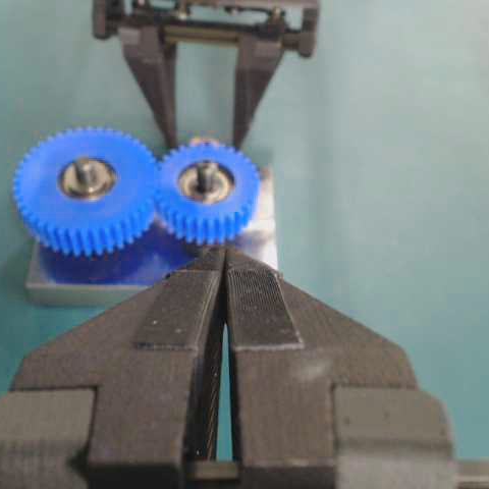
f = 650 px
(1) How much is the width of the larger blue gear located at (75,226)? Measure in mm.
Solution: Approximately 79 millimetres
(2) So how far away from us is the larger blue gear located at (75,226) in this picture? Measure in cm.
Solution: Approximately 35 centimetres
